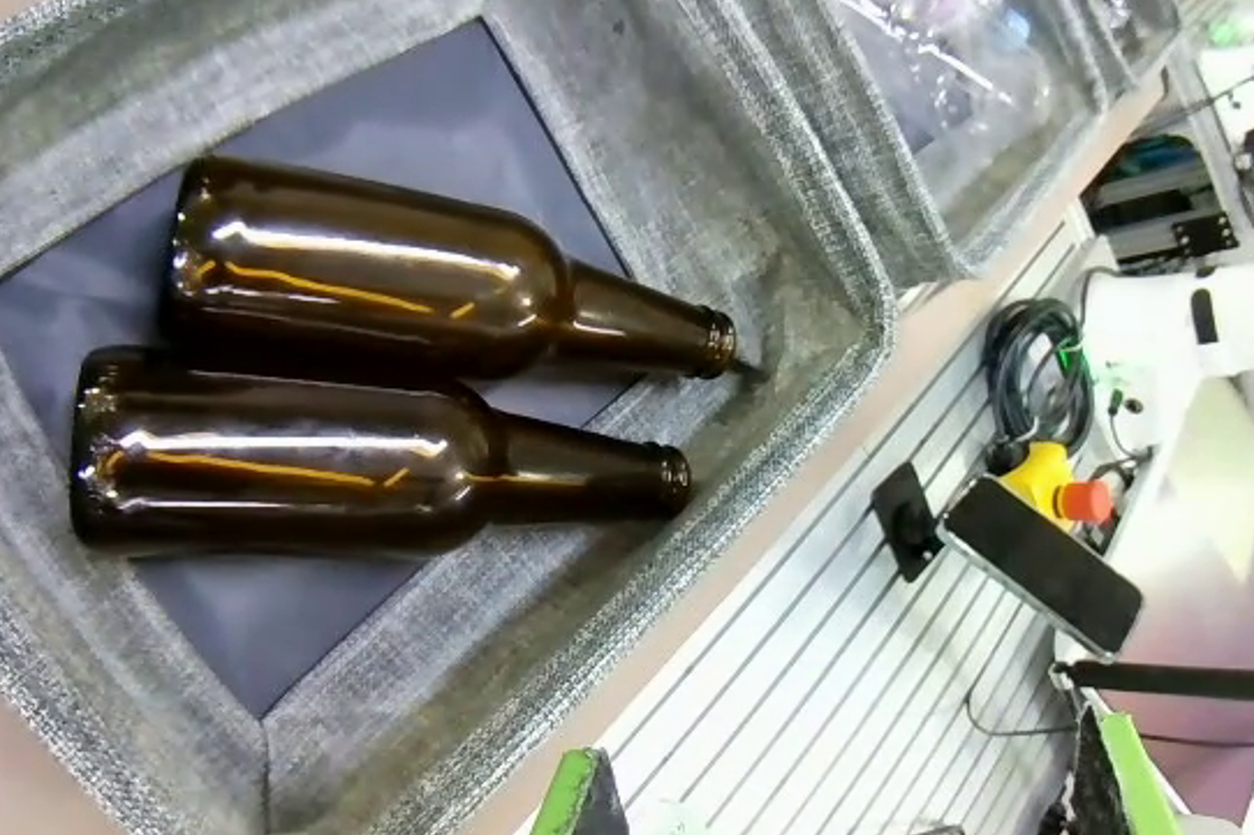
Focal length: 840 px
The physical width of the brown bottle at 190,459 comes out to 4.4 cm.
